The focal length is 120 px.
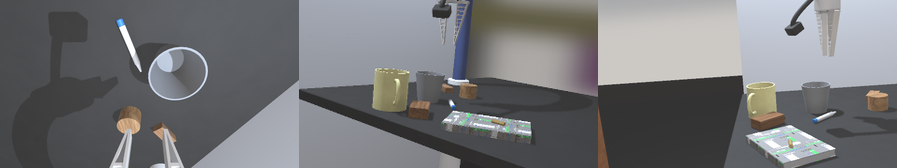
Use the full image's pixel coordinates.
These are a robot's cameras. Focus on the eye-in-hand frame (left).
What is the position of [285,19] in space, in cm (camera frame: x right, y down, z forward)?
(24.4, -11.6, 21.9)

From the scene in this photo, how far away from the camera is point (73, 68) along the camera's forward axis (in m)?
0.270

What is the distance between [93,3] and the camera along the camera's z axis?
0.687ft

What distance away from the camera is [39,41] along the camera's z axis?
0.242m

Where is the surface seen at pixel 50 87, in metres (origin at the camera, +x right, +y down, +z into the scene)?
(-0.240, 0.007, 0.295)

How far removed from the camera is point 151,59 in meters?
0.258

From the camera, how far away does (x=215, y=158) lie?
2.071ft

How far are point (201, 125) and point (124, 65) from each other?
10.89 inches

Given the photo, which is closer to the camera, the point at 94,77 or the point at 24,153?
the point at 94,77

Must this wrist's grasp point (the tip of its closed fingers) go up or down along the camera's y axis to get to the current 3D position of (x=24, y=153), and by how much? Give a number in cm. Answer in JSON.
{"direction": "down", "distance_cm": 19.9}

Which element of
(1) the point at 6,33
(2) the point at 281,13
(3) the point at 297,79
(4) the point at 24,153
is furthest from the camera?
(4) the point at 24,153

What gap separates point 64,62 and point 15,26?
3.85 inches

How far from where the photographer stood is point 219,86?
289 mm

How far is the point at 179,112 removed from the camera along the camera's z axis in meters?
0.331

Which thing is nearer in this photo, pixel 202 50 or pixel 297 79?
pixel 202 50

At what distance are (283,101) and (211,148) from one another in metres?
0.341

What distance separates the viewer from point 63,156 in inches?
17.31

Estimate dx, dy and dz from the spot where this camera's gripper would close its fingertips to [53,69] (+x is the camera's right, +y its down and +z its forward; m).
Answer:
(-0.212, -0.079, 0.157)

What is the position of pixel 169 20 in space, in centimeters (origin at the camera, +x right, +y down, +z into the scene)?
(3.6, -11.6, 22.1)

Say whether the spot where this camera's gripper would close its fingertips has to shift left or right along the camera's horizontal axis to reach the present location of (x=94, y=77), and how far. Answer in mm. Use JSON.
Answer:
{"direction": "left", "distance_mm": 126}

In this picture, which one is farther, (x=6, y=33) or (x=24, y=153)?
(x=24, y=153)

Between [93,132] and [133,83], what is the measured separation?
0.718ft

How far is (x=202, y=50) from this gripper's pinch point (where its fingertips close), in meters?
0.208

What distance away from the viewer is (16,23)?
226mm

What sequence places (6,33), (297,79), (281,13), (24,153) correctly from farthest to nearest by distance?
(24,153) → (297,79) → (6,33) → (281,13)

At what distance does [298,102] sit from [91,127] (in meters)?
0.698

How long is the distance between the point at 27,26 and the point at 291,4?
0.472 m
